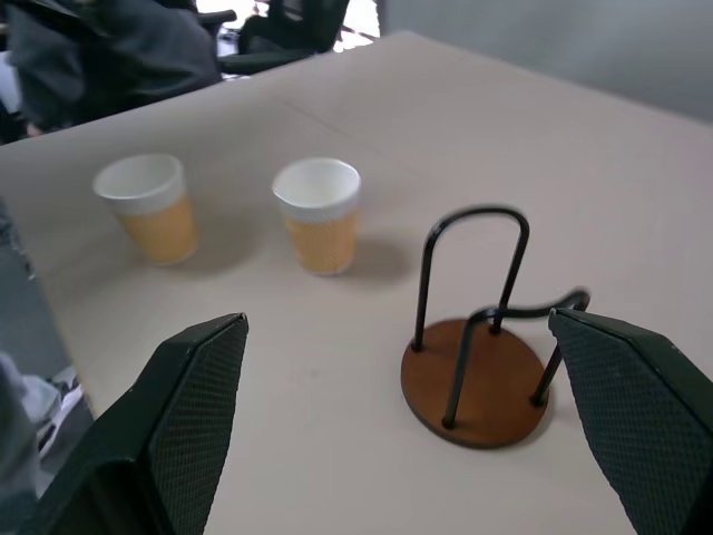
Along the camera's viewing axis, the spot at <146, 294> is 0.380 m out.
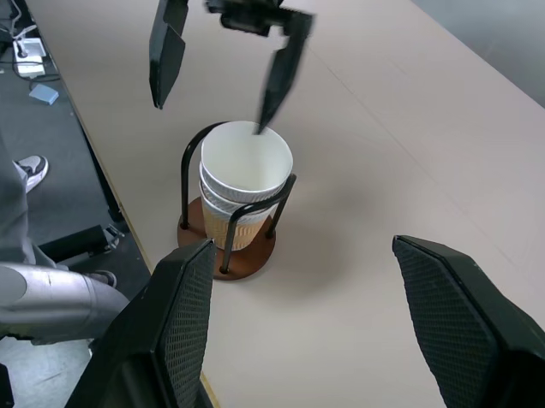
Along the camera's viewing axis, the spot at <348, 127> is 0.498 m out.
